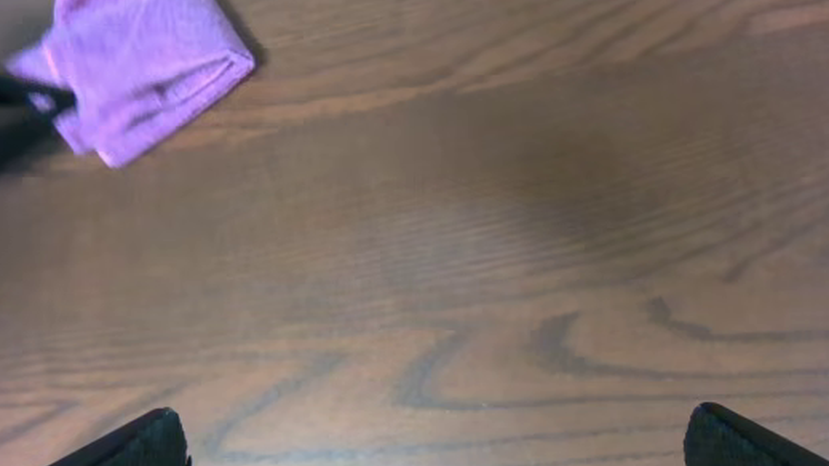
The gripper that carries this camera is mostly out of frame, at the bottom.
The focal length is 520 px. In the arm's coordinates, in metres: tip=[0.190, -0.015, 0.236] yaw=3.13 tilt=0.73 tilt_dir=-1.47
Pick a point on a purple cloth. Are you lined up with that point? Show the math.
Purple cloth: pixel (141, 50)
Spot straight below the gripper: (465, 427)
Offset right in the image ≈ -0.239 m
Offset up in the image ≈ 0.268 m
Image right, in the arm's axes = (cos(yaw), sin(yaw)) = (cos(3.13), sin(3.13)) = (-1.000, 0.012)
Image up, in the arm's axes = (-sin(yaw), cos(yaw)) = (-0.012, -1.000)
Move = offset right * image right + offset up * image up = -0.239 * (-1.000, 0.012) + 0.268 * (-0.012, -1.000) = (0.236, -0.271) m
New position = tip + move = (0.190, -0.015) + (0.236, -0.271) = (0.426, -0.286) m
Distance to move = sqrt(0.236^2 + (-0.271)^2) = 0.359 m
Lined up (within 0.02 m)? 0.359 >= 0.02, so no
